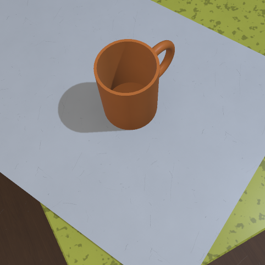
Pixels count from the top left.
23 cm — is the surface at 21,149 closer than that to the camera?
Answer: no
What's the depth of the mug at 131,75 in this frame?
Answer: about 40.9 cm
Where along the depth axis is the surface at 104,173, counting from the camera?
Answer: about 38.4 cm
For the surface at 182,85 and the surface at 8,211, which is farther from the camera?
Answer: the surface at 8,211
